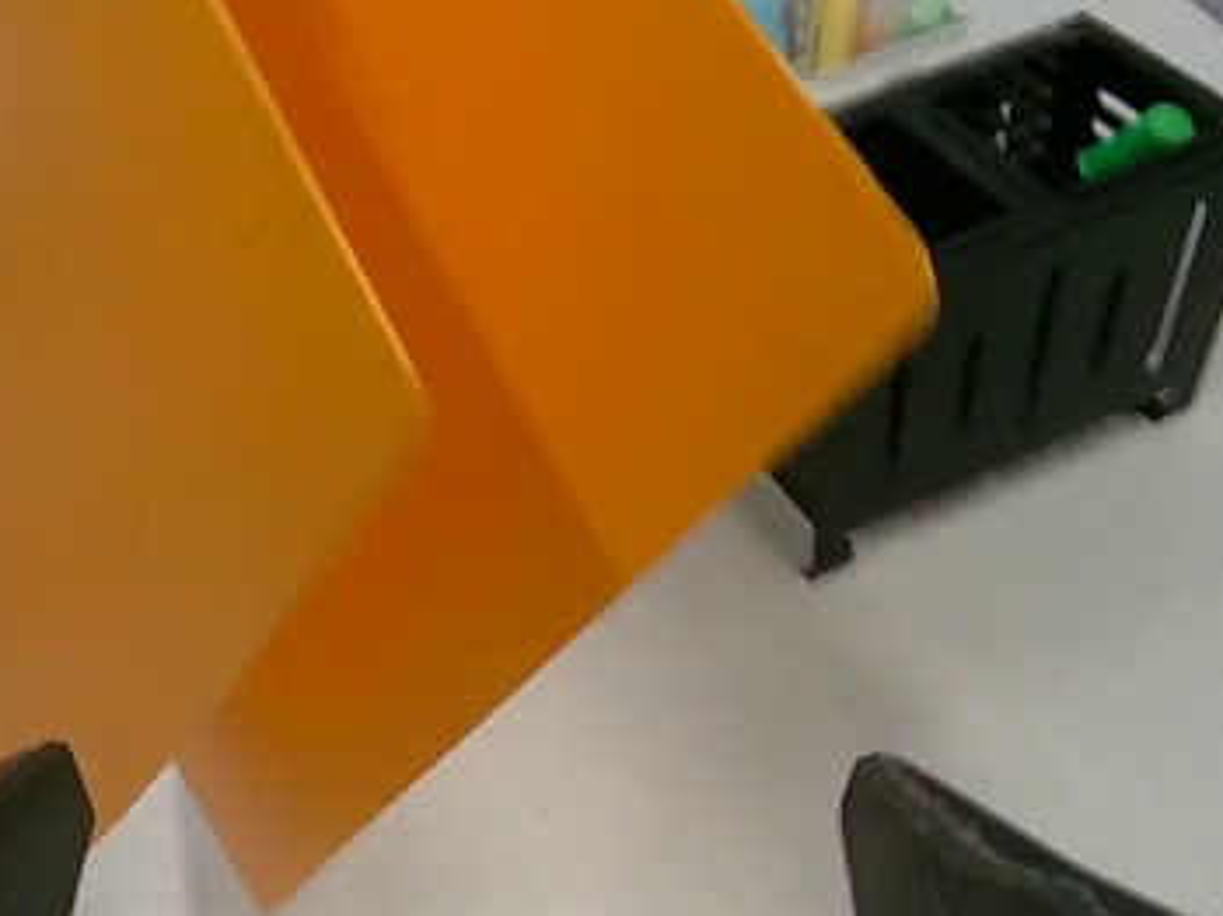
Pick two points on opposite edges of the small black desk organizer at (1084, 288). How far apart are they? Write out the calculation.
Actual size ≈ 14.8 cm
Edge pixels: (919, 83), (1078, 429)
Size in the image = √((1078 - 919)² + (429 - 83)²) = 381 px
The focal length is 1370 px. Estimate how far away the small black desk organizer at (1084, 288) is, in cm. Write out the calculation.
Depth = focal length · actual size / size in the image = 1370 · 14.8 / 381 = 53.2 cm
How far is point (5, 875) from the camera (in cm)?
12.5
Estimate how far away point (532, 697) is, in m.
0.524
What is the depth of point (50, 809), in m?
0.138
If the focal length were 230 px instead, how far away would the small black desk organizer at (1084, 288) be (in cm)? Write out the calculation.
Depth = focal length · actual size / size in the image = 230 · 14.8 / 381 = 8.9 cm
